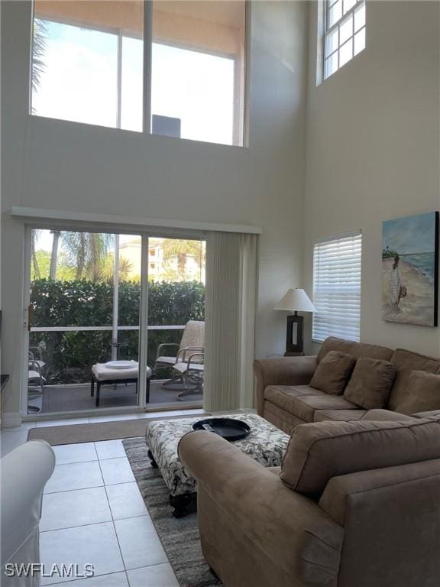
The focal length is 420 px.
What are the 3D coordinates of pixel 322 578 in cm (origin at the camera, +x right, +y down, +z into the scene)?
(30, 84, 123)

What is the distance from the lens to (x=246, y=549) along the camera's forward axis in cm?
165

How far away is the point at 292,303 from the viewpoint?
4.83 meters

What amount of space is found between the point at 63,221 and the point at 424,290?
362cm

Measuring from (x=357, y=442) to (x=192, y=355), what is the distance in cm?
373

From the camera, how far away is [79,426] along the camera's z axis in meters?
4.23

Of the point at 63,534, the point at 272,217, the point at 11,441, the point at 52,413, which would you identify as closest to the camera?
the point at 63,534

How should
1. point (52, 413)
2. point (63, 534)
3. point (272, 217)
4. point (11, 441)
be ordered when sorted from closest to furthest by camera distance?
point (63, 534) < point (11, 441) < point (52, 413) < point (272, 217)

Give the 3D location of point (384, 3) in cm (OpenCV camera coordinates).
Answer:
(162, -286, 410)

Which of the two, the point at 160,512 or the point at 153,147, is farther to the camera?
the point at 153,147

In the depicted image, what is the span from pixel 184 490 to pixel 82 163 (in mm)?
3513

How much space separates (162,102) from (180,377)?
332cm

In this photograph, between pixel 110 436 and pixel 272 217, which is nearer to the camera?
pixel 110 436

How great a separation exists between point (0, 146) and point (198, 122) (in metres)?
2.25

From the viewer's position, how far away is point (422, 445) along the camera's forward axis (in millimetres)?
1511

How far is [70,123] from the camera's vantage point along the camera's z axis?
14.8ft

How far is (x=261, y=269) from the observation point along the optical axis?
5.27m

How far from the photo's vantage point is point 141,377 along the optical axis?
486cm

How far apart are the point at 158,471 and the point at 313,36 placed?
5.50 meters

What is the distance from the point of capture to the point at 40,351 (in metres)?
4.46

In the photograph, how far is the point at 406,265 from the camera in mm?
3678

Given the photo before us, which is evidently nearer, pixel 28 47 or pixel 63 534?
pixel 63 534

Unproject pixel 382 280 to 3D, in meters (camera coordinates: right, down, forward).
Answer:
(1.56, -0.13, 3.99)
